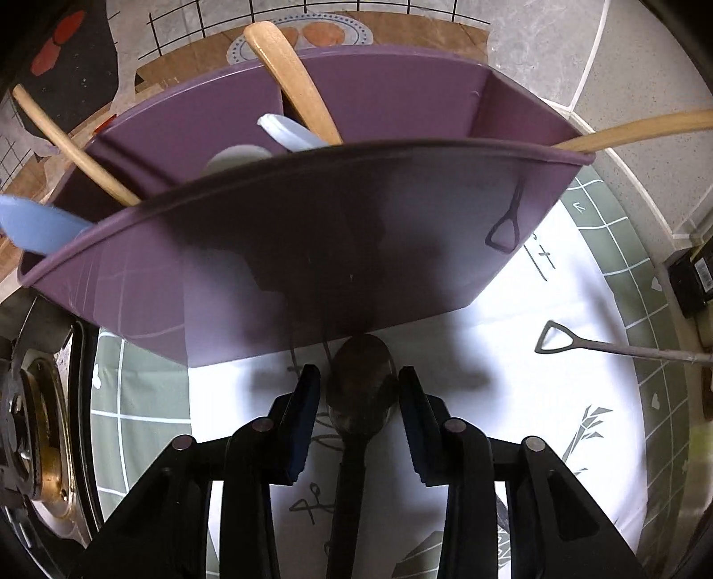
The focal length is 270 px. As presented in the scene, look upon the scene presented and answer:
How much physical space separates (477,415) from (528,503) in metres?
0.077

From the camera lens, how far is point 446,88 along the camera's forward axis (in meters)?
0.091

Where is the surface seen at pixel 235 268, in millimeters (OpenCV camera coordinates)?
(-31, -8, 64)

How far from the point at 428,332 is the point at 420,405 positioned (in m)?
0.055

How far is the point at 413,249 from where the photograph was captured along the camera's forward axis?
0.254 feet

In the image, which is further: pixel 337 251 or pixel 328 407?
pixel 328 407

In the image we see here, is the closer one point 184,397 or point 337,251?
point 337,251

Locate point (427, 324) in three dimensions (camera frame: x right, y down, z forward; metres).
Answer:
(0.036, 0.012, 0.140)

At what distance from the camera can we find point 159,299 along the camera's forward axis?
0.213ft

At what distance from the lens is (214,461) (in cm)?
6.3

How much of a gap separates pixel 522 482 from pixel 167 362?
17.0 centimetres

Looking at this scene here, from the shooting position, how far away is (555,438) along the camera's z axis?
0.364 ft

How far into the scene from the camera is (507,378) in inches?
5.00

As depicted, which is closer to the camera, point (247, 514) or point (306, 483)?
point (247, 514)

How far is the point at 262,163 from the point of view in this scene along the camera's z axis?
41 mm

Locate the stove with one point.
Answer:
(40,419)

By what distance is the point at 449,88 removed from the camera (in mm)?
90

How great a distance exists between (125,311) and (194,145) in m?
0.074
